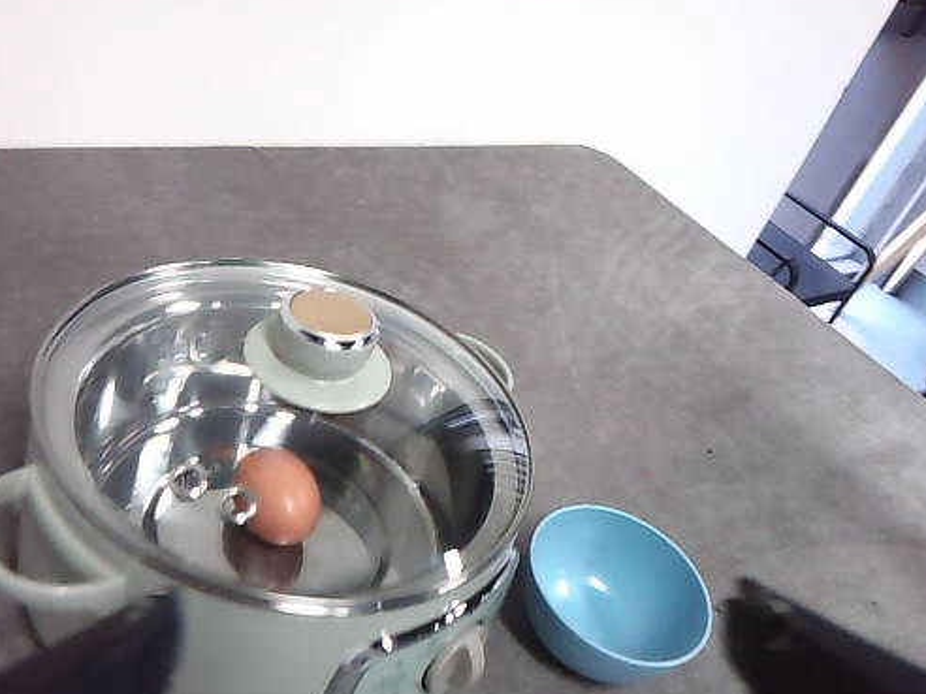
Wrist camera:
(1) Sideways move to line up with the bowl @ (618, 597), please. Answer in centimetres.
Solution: The left-right offset of the bowl @ (618, 597) with respect to the end effector is 10.3 cm right.
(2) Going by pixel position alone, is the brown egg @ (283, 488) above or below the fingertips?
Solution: In the photo, the brown egg @ (283, 488) is above the fingertips.
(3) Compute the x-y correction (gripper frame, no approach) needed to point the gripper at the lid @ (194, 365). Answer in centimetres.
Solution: In the gripper's frame, pointing the fingers straight at the lid @ (194, 365) calls for a shift of 13.9 cm left and 5.1 cm down.
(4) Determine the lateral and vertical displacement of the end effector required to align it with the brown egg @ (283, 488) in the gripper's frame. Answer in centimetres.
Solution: The in-plane displacement from the gripper axis to the brown egg @ (283, 488) amounts to 9.3 cm left and 11.2 cm down.
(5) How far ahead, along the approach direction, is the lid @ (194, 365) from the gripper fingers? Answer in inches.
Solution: Projected onto the approach axis, the distance from the fingertips to the lid @ (194, 365) comes to 12.7 in.
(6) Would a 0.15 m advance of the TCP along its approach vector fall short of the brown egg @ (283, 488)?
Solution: yes
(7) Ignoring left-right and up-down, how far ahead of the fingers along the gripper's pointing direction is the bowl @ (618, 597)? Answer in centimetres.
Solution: The forward distance from the fingertips along the tool axis to the bowl @ (618, 597) is 36.6 cm.
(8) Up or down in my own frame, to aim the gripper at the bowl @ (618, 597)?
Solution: To aim directly at the bowl @ (618, 597), the end effector must shift, in its own frame, down.
